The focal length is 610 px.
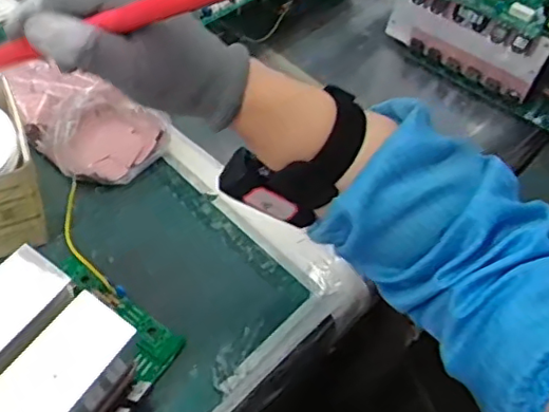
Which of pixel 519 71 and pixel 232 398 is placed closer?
pixel 232 398

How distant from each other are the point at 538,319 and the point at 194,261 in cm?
28.0

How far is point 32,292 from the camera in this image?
1.320ft

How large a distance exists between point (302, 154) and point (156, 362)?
206 millimetres

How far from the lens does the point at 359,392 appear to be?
90.5cm

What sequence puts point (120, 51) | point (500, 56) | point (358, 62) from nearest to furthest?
point (120, 51), point (500, 56), point (358, 62)

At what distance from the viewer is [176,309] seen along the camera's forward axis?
0.506 meters

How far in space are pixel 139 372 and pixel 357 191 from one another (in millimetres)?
220

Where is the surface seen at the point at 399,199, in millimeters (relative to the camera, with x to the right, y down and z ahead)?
(73, -6, 377)

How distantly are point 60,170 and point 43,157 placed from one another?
0.028 metres

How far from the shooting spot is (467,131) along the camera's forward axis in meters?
0.741

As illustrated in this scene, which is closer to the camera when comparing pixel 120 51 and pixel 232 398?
pixel 120 51

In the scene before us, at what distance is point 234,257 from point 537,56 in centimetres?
38.0

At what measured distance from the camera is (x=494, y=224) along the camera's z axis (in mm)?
379

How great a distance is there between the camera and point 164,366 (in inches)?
18.68

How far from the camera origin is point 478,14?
64.9cm

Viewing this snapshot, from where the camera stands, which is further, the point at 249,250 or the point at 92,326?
the point at 249,250

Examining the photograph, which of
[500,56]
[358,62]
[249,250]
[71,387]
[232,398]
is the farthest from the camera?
[358,62]

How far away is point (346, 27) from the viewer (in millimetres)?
774

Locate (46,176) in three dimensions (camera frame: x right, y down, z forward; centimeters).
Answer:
(-21.3, -2.7, 55.4)

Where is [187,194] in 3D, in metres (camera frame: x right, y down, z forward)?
(-0.083, -0.011, 0.577)

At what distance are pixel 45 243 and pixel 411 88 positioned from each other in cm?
45.2

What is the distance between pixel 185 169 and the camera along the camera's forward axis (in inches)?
23.37
